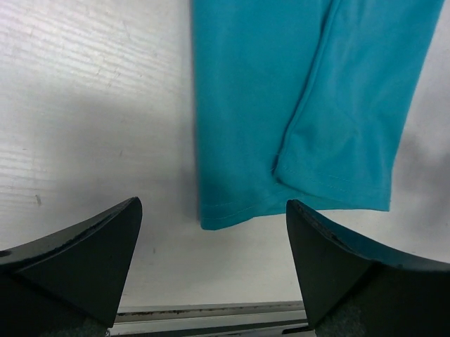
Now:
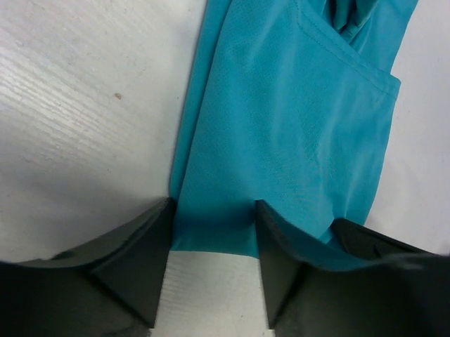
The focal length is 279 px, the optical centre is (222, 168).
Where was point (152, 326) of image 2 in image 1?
on the gripper
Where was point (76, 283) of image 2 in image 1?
on the gripper
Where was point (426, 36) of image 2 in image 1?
out of view
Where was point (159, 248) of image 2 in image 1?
on the gripper
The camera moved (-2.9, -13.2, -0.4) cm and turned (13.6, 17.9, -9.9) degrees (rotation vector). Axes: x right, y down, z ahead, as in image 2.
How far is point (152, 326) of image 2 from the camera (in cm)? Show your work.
Match in image 1: it moves with the camera, so can't triangulate
Estimated depth ≈ 10.8 cm
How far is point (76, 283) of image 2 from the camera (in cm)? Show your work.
Match in image 1: it moves with the camera, so can't triangulate
Estimated depth ≈ 5.2 cm
